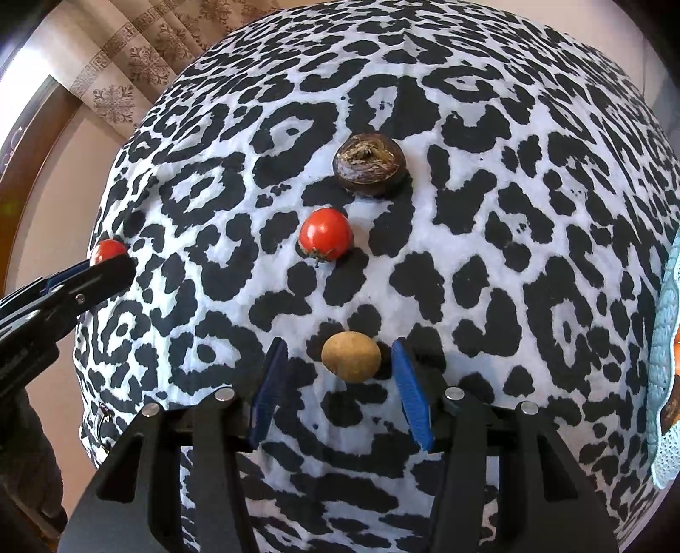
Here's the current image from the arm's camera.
Along the viewing direction, how far away is the small tan fruit seen at (351, 356), in cm? Answer in a sentence.
The depth at the small tan fruit seen at (351, 356) is 11.3 centimeters.
quick check: pixel (237, 172) or the tabletop seen at (489, 264) closer to cam? Answer in a sentence.
Comparing pixel (237, 172) and the tabletop seen at (489, 264), the smaller distance from the camera belongs to the tabletop seen at (489, 264).
depth from camera for the dark brown fruit seen at (369, 164)
Give it in cm. Answer in a sentence.
The depth at the dark brown fruit seen at (369, 164) is 13.1 centimeters.
From this vantage point, how far off is pixel (214, 198), in cm? Tell me briefly.
Along the camera's viewing axis, pixel (214, 198) is 17.8 centimeters out.
I want to know how far the dark brown fruit seen at (369, 164) is from the tabletop seen at (489, 264). Give it in cm. Answer in a sentence.
A string stretched from the dark brown fruit seen at (369, 164) to the tabletop seen at (489, 264) would measure 8.5 centimeters.
Tell me whether pixel (377, 193) is closer to the camera than pixel (277, 189).
yes
